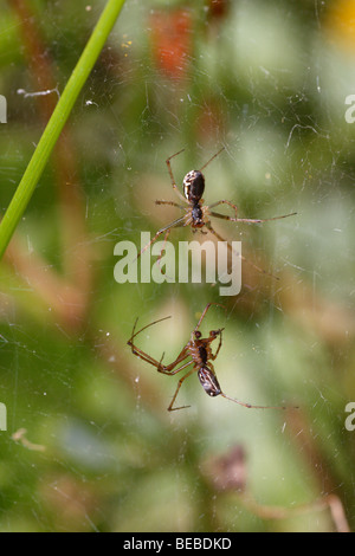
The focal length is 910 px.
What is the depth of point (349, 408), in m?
0.086
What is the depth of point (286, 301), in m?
0.086
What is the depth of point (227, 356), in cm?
8.6
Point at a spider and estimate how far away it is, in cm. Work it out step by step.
Location: (197, 360)
Endpoints: (134, 325), (284, 408)
Size in pixels = sqrt((284 - 134)^2 + (408 - 325)^2) = 171 px
Physical size: about 1.6 cm
Depth = focal length * physical size / size in pixels = 910 * 1.6 / 171 = 8.5 cm
